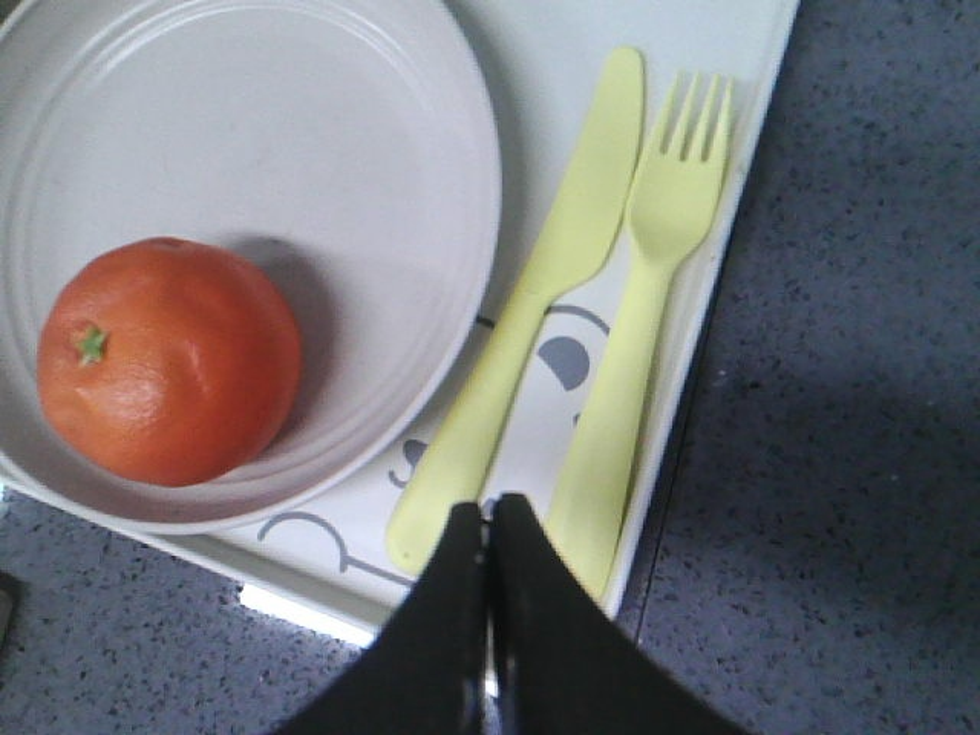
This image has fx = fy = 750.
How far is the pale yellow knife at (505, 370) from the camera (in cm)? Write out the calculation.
Physical size ~ 16.8 cm
Endpoints: (410, 573), (644, 79)
Apparent size = sqrt((644 - 410)**2 + (573 - 79)**2) = 547 px
Depth = focal length * physical size / apparent size = 750 * 16.8 / 547 = 23.0 cm
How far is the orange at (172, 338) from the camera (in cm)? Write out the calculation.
Physical size ~ 6.8 cm
Endpoints: (144, 481), (192, 243)
Apparent size = sqrt((192 - 144)**2 + (481 - 243)**2) = 243 px
Depth = focal length * physical size / apparent size = 750 * 6.8 / 243 = 21.0 cm
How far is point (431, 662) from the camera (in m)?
0.072
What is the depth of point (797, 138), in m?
0.231
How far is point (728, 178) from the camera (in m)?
0.224
